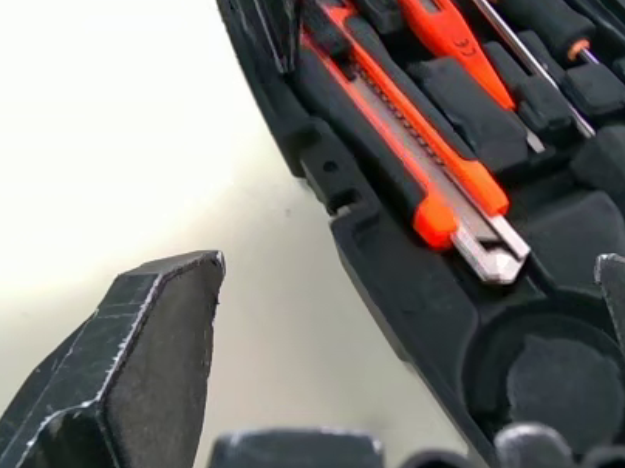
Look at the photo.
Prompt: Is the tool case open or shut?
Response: The tool case is open, with its tools exposed.

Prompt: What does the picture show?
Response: A black tool case holding an orange-and-black utility knife and other hand tools sits on a pale surface, with dark gripper fingers at the edges of the view.

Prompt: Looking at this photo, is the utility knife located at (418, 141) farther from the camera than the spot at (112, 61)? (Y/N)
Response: N.

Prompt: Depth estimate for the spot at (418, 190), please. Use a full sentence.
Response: The camera is separated from the spot at (418, 190) by 18.6 centimeters.

